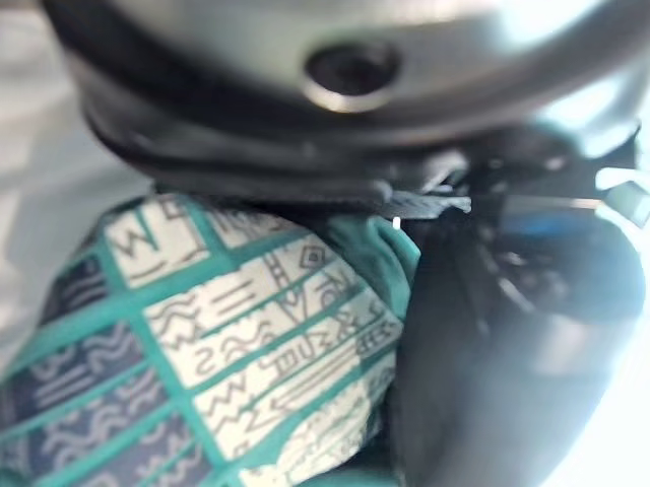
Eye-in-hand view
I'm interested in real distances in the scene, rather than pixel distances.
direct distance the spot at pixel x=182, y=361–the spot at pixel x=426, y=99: 6.5 cm
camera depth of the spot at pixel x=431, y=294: 6.6 cm
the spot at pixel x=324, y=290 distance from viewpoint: 7.6 cm
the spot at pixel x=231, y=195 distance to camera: 6.8 cm
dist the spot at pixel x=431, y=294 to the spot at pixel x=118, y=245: 6.7 cm
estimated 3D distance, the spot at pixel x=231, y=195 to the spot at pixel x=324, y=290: 3.2 cm
